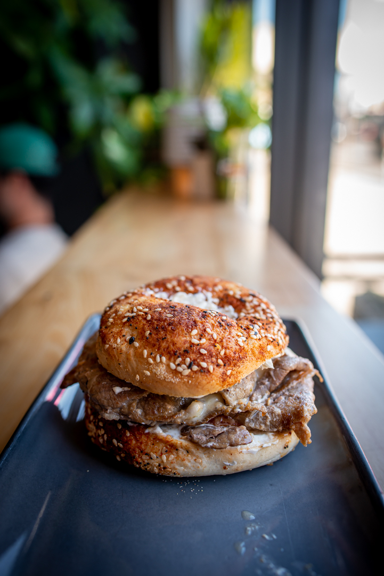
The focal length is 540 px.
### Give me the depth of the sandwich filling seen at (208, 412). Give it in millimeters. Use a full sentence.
Relative to the camera, the sandwich filling seen at (208, 412) sits at a depth of 286 millimeters.

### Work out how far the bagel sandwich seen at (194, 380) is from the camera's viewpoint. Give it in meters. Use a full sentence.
The bagel sandwich seen at (194, 380) has a depth from the camera of 0.270 meters.

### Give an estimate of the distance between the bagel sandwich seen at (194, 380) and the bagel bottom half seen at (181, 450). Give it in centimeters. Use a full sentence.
Taking depth into account, the bagel sandwich seen at (194, 380) and the bagel bottom half seen at (181, 450) are 3.8 centimeters apart.

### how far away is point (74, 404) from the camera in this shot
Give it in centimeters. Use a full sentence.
From where the picture was taken, point (74, 404) is about 32.7 centimeters away.

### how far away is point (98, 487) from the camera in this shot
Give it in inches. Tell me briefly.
Point (98, 487) sits 10.5 inches from the camera.

